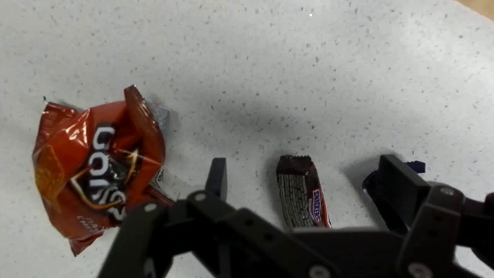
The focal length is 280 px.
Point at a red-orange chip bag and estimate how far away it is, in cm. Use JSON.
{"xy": [98, 153], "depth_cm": 17.0}
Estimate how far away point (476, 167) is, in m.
0.216
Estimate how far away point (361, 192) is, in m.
0.233
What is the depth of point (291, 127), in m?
0.224
